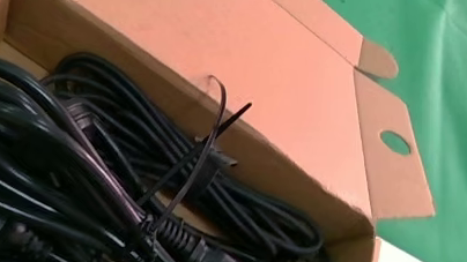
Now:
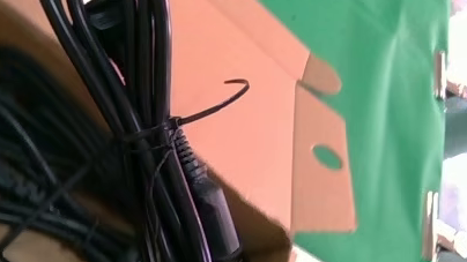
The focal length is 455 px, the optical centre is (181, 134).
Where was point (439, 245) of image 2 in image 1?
out of view
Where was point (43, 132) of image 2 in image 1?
[127, 135]
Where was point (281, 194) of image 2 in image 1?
[358, 182]
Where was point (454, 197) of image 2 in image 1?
out of view
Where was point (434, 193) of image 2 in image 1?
out of view
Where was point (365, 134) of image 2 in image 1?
[424, 114]
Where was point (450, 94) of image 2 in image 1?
out of view
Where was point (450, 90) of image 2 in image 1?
out of view
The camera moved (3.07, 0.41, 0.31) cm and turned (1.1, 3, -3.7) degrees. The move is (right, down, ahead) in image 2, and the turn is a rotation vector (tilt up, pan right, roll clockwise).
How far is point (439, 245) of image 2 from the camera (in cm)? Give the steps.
Same point in image 1: out of view, so can't triangulate
Depth by eye ~ 46.2 cm
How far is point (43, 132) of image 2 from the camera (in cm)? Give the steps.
Same point in image 1: (127, 135)
Lens distortion: small
With the camera's turn undone = (127, 135) rotated by (-1.1, -3, 3.7) degrees = (102, 139)
Parallax in x = 102 - 43 = 59 px
Pixels from centre = 102 - 181 = -79 px
Depth = (focal length * move right - pixels from centre * move ahead) / parallax = (455 * 3.07 - (-79) * 0.31) / 59 = (1396.85 - (-24.49)) / 59 = 1421.34 / 59 = 24.1 cm
